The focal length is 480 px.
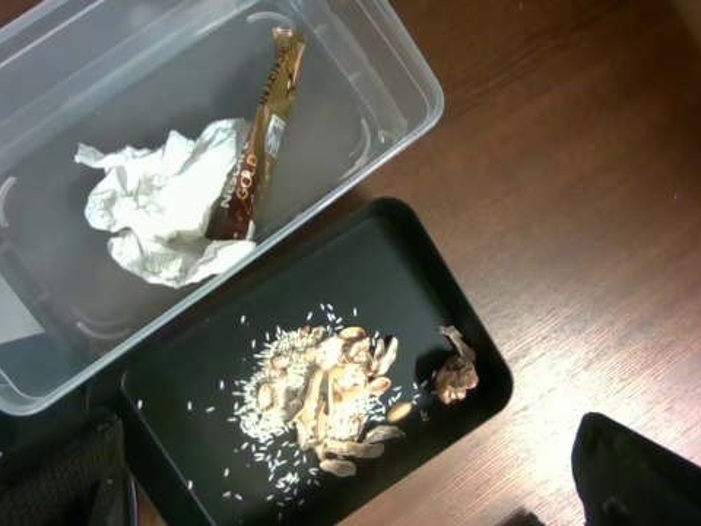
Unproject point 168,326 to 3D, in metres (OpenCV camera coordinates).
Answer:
(-0.141, 0.049, 0.365)

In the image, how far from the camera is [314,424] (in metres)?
0.375

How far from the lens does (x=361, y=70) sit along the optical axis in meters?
0.387

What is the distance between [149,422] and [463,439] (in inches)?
10.07

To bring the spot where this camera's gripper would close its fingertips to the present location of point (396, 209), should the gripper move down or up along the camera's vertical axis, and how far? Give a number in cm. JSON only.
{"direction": "up", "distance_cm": 7.6}

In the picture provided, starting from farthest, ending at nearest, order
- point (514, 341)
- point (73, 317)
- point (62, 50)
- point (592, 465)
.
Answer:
1. point (514, 341)
2. point (73, 317)
3. point (62, 50)
4. point (592, 465)

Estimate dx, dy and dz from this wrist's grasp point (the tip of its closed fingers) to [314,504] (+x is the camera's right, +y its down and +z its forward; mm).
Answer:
(-27, 159, 284)

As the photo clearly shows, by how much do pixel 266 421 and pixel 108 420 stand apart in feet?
0.990

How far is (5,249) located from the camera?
0.351 metres

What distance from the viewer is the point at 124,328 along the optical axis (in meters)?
0.362

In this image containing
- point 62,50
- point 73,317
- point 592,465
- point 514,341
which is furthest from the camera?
point 514,341

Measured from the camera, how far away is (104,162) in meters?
0.311

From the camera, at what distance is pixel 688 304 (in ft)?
1.407

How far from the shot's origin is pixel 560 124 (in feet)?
1.368

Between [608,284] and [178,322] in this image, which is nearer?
[178,322]

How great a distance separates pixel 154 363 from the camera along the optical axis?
1.210 feet

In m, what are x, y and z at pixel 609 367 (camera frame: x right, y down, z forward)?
(0.228, 0.092, 0.418)

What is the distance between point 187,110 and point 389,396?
0.281 metres

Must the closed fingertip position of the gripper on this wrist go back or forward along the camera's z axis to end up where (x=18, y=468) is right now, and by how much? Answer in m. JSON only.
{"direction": "back", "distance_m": 0.028}

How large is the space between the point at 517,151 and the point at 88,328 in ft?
1.245

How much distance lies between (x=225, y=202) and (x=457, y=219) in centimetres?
19.3

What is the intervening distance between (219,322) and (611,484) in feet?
1.077

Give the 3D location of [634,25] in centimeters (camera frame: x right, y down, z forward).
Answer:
(25.8, -21.5, 42.8)

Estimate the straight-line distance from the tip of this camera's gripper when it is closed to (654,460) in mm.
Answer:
53

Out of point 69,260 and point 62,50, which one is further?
point 69,260

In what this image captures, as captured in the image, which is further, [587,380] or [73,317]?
[587,380]

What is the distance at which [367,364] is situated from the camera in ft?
1.257
